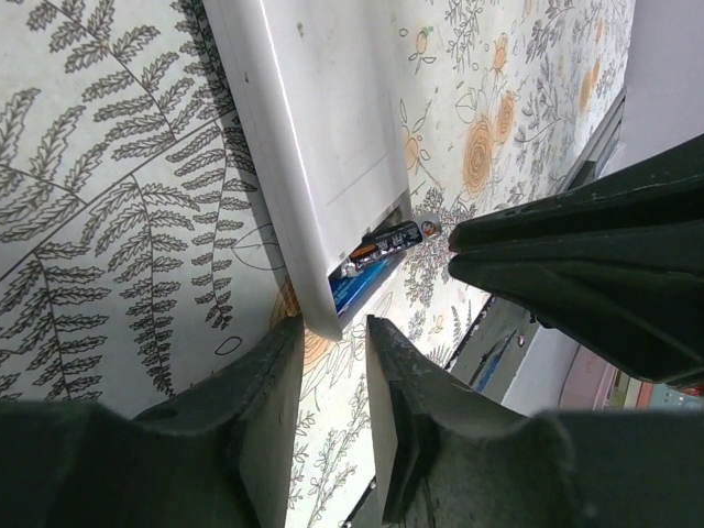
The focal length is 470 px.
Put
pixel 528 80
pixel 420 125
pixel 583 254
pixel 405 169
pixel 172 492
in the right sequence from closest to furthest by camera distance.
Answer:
pixel 172 492
pixel 583 254
pixel 405 169
pixel 420 125
pixel 528 80

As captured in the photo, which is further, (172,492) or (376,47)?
(376,47)

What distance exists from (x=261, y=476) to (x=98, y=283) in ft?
0.171

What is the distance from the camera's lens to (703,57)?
585mm

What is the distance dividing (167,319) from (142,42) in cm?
6.1

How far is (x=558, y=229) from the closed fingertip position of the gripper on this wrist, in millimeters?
80

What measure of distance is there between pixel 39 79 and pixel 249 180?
53mm

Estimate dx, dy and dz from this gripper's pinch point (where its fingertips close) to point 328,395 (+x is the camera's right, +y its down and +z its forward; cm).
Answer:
(-0.3, 3.0, 3.0)

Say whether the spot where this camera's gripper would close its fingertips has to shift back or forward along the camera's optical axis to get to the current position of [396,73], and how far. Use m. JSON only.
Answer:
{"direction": "forward", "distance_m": 0.025}

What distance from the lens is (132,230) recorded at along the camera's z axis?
10.0 centimetres

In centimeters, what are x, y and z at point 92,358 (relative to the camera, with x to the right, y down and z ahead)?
(-5.5, 2.0, 9.8)

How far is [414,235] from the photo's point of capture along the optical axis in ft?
0.526

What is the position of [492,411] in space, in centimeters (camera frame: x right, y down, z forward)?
(2.2, 2.3, 7.5)

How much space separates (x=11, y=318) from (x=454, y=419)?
80mm

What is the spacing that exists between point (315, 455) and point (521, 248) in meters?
0.108

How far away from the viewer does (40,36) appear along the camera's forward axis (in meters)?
0.079

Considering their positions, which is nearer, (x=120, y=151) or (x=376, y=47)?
(x=120, y=151)

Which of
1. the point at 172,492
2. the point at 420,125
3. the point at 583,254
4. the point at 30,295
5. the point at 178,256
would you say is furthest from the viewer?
the point at 420,125

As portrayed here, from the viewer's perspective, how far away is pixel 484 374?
35.3cm

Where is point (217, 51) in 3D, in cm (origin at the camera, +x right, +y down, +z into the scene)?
(-3.1, -4.9, 10.9)

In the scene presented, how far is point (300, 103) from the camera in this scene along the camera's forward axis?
0.109 m

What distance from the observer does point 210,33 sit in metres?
0.106

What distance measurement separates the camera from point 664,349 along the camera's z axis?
0.495 feet

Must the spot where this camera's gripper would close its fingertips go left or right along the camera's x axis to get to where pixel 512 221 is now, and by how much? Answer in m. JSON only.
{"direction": "right", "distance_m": 0.059}

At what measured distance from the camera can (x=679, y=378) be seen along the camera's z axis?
0.151 m

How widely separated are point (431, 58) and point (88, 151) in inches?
5.78

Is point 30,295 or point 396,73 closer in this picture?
point 30,295
